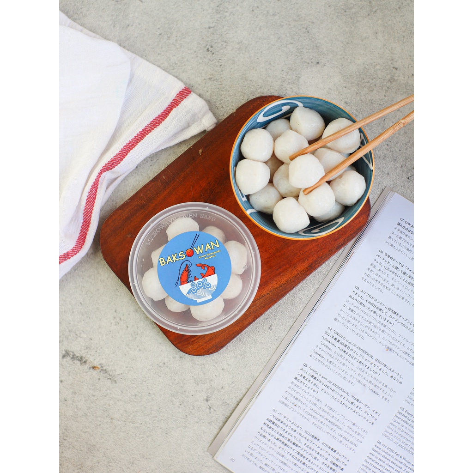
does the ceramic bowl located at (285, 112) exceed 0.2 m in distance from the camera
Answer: yes
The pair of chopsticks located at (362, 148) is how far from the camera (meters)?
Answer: 0.431
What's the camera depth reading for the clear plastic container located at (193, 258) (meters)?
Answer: 0.491
